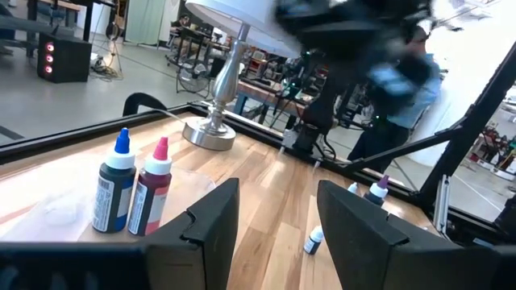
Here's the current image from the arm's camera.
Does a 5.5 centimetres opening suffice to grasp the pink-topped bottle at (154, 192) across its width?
Yes.
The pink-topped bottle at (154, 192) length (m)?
I'd say 0.116 metres.
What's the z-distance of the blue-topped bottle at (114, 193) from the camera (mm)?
The camera is 264 millimetres from the blue-topped bottle at (114, 193).
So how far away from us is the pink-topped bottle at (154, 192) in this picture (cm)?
Approximately 27.8 centimetres.
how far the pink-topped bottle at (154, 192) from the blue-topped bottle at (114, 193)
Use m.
Roughly 0.038 metres in a straight line.
